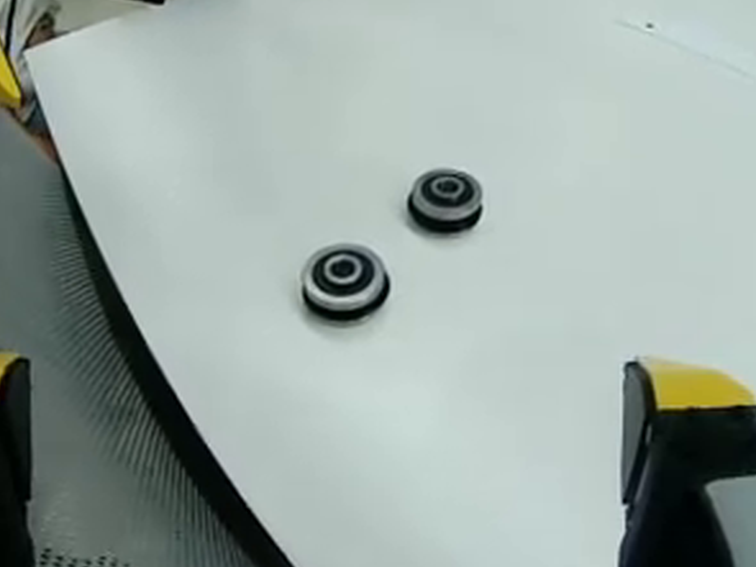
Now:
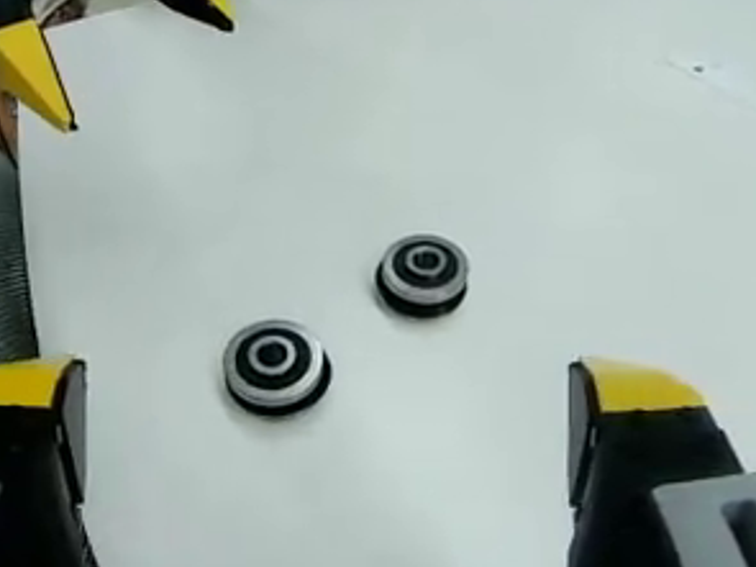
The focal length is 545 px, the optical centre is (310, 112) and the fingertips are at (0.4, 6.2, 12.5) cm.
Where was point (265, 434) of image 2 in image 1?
[340, 338]
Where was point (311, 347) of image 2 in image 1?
[372, 262]
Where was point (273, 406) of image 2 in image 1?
[347, 310]
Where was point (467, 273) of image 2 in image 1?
[481, 195]
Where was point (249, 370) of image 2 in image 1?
[325, 282]
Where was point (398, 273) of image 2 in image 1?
[426, 198]
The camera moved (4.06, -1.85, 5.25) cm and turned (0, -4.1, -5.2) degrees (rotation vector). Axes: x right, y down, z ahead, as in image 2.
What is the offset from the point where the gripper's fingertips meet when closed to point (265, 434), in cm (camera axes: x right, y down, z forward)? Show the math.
Same point in image 1: (340, 338)
Lens distortion: too large to triangulate
Depth ~ 19.0 cm
Right of the camera ~ -1.8 cm
Down from the camera ~ 12.9 cm
From the fingertips = (right, down, depth) - fingertips = (-1.8, 12.9, 19.0) - (0.4, 6.2, 12.5) = (-2.2, 6.7, 6.5) cm
Between the fingers? no
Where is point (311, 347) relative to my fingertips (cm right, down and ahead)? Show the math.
Same point in image 1: (372, 262)
Lens distortion: noticeable, but triangulation still works here
Corrected for the turn = (372, 262) rotated by (0, 4.1, 5.2) degrees = (398, 270)
Parallax in x = 398 - 311 = 87 px
Pixels from centre = 398 - 310 = 88 px
Depth = (focal length * move right - pixels from centre * move ahead) / parallax = (545 * 4.06 - 88 * 5.25) / 87 = (2212.7 - 462) / 87 = 1750.7 / 87 = 20.1 cm
Right of the camera ~ 0.0 cm
Down from the camera ~ 9.3 cm
From the fingertips = (right, down, depth) - fingertips = (0.0, 9.3, 20.1) - (0.4, 6.2, 12.5) = (-0.4, 3.1, 7.6) cm
Between the fingers? no
